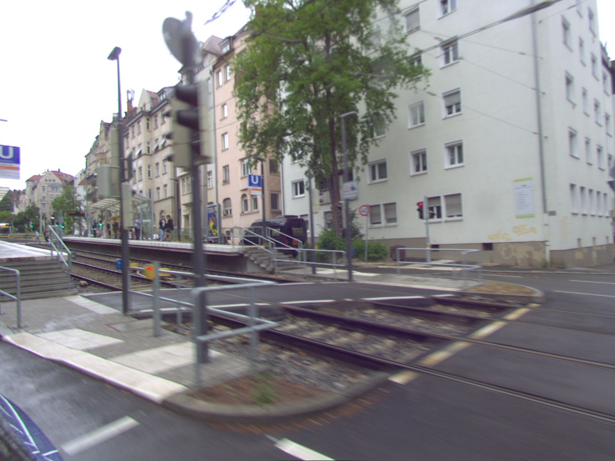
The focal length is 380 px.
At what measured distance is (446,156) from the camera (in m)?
21.0

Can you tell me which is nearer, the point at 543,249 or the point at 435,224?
the point at 543,249

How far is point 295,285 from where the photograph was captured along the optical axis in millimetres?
12489

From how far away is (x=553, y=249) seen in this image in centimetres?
1684

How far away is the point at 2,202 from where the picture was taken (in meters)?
27.5

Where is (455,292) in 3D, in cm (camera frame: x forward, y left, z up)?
(914, -359, -146)

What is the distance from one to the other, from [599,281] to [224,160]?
3389 cm

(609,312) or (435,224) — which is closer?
(609,312)

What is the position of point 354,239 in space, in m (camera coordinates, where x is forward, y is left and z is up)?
(22.70, -2.79, -0.55)

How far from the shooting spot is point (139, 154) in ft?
183

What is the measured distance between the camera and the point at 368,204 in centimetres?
2510

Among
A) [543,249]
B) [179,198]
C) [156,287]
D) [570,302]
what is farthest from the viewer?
[179,198]

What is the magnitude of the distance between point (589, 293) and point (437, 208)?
1260 centimetres

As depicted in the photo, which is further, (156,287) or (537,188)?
(537,188)

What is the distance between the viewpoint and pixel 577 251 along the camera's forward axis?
18.1 meters

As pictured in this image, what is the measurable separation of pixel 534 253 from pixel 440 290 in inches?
400

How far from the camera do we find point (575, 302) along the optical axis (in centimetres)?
787

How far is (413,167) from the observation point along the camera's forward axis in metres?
22.7

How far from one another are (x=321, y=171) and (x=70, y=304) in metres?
16.2

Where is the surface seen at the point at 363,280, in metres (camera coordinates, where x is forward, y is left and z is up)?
(12.61, -1.86, -1.61)

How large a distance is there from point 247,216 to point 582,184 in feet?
85.9

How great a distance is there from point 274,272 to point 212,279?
2.81 meters

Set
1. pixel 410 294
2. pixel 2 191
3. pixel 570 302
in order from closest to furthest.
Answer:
1. pixel 570 302
2. pixel 410 294
3. pixel 2 191
